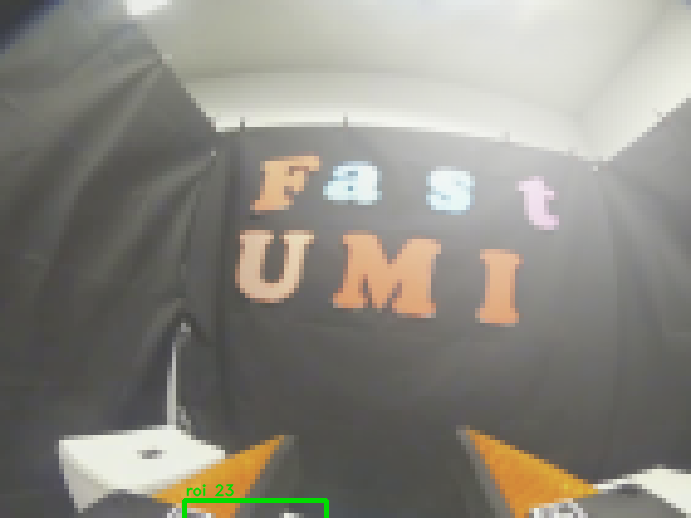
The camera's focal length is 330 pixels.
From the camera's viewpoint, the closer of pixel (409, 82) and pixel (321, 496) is pixel (321, 496).
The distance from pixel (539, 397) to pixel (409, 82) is 2.65 m.
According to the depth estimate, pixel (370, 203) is 1.32 m from the camera.
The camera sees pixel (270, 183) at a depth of 1.45 m.
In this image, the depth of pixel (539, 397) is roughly 0.94 m.
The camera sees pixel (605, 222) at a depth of 1.10 m.
